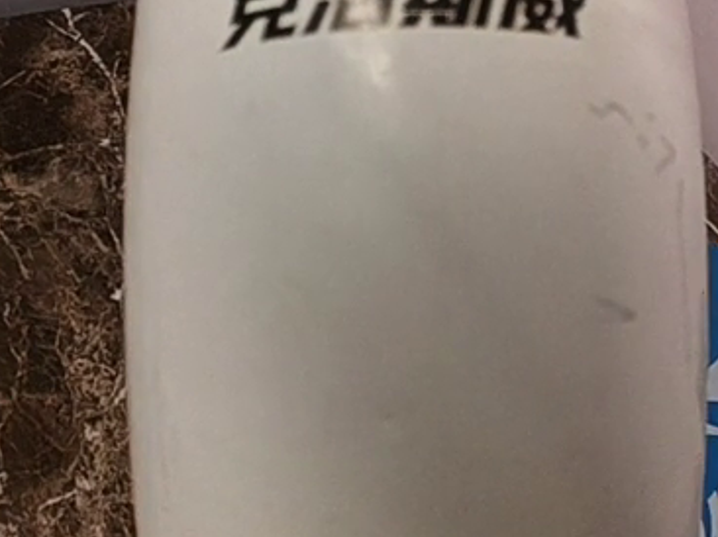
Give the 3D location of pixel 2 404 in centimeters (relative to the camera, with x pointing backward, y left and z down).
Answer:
(-28.7, 17.0, 6.5)

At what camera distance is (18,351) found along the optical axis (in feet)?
1.008

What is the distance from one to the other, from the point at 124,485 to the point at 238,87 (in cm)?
27.2

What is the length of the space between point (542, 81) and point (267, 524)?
42 mm

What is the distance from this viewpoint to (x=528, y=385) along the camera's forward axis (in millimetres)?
50

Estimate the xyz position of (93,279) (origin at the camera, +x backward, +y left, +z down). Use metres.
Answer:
(-0.346, 0.144, 0.007)

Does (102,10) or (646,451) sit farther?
(102,10)

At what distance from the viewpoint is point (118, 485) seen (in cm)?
27.8

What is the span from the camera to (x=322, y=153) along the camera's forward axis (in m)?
0.049

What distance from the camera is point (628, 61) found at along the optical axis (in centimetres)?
5.2

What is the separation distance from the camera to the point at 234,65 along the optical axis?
0.169 ft

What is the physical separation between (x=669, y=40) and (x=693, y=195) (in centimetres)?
1.5

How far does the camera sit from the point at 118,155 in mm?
410

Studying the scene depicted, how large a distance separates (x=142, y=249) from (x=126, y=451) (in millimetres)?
262

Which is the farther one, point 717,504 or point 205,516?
point 717,504

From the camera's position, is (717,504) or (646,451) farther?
(717,504)

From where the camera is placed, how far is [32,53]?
0.459 meters

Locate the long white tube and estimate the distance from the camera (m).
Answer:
(418, 318), 0.049 m
